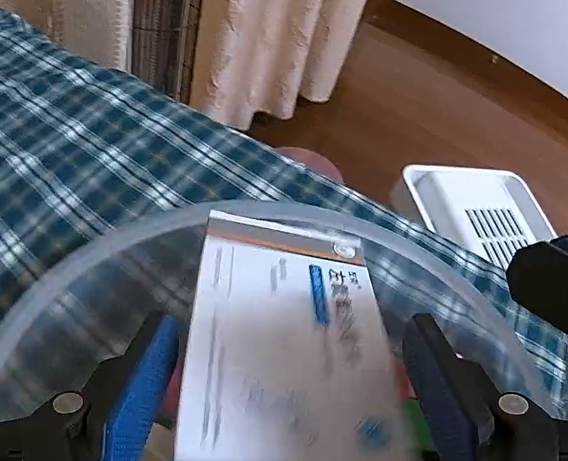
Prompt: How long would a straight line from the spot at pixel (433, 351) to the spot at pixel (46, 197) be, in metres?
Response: It comes to 0.192 m.

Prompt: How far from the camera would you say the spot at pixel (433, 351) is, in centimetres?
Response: It's 9.8 cm away.

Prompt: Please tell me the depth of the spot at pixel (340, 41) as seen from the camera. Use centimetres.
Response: I'd say 127.2 cm.

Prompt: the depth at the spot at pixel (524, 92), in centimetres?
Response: Approximately 212.5 cm.

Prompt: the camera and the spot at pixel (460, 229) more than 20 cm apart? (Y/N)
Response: Y.

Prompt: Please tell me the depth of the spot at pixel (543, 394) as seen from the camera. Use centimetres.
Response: 15.1 cm.

